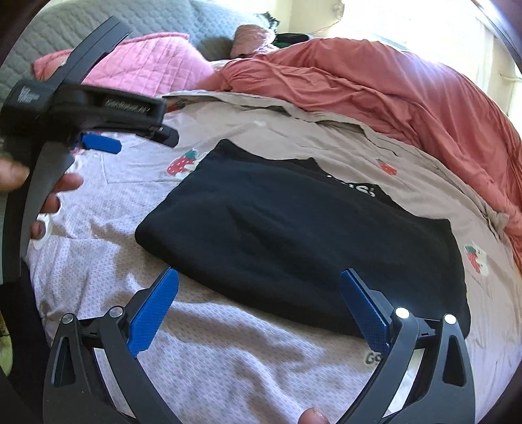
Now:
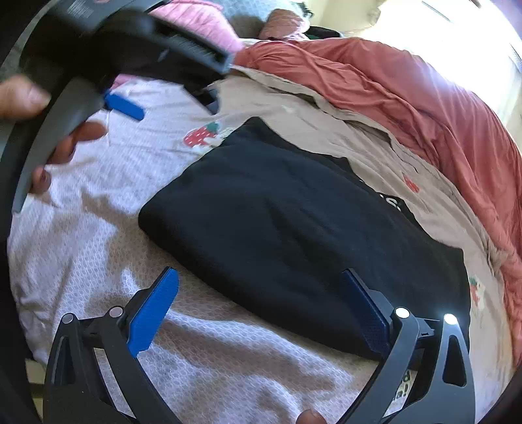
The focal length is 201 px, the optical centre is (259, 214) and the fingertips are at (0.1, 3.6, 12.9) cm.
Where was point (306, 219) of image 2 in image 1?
[264, 218]
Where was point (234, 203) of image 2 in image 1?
[205, 214]
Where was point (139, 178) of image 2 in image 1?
[134, 206]
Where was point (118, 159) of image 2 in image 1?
[116, 194]
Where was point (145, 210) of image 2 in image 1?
[139, 229]
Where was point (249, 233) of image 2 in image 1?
[217, 234]
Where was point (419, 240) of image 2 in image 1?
[392, 218]
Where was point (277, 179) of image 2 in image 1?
[239, 189]
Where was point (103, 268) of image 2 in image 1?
[113, 277]
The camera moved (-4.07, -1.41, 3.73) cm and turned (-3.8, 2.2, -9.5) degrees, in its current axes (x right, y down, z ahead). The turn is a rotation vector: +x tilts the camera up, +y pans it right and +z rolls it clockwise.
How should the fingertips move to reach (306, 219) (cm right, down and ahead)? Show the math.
In image 1: (264, 218)
Lens distortion: small
Corrected for the turn = (264, 218) rotated by (3.8, -2.2, 9.5) degrees = (257, 205)
Shift in x = 257 - 306 = -49 px
Pixels from centre = 257 - 259 = -2 px
Depth = (focal length * move right - pixels from centre * move ahead) / shift = (201 * (-4.07) - (-2) * 3.73) / (-49) = (-818.07 - (-7.46)) / (-49) = -810.61 / (-49) = 16.5 cm
Right of the camera = (x - centre x) * depth / focal length = (306 - 259) * 16.5 / 201 = 3.9 cm
Down from the camera = (y - centre y) * depth / focal length = (219 - 214) * 16.5 / 201 = 0.4 cm
Offset = (right, down, depth) - fingertips = (3.9, 0.4, 16.5) - (0.1, 3.6, 12.9) = (3.8, -3.2, 3.6) cm
If I closed now, would that point be between the fingertips? no
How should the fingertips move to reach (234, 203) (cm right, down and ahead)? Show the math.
In image 1: (205, 214)
Lens distortion: small
Corrected for the turn = (205, 214) rotated by (3.8, -2.2, 9.5) degrees = (198, 191)
Shift in x = 198 - 234 = -36 px
Pixels from centre = 198 - 259 = -61 px
Depth = (focal length * move right - pixels from centre * move ahead) / shift = (201 * (-4.07) - (-61) * 3.73) / (-36) = (-818.07 - (-227.53)) / (-36) = -590.54 / (-36) = 16.4 cm
Right of the camera = (x - centre x) * depth / focal length = (234 - 259) * 16.4 / 201 = -2.0 cm
Down from the camera = (y - centre y) * depth / focal length = (203 - 214) * 16.4 / 201 = -0.9 cm
Offset = (right, down, depth) - fingertips = (-2.0, -0.9, 16.4) - (0.1, 3.6, 12.9) = (-2.1, -4.5, 3.5) cm
If I closed now, would that point be between the fingertips? no
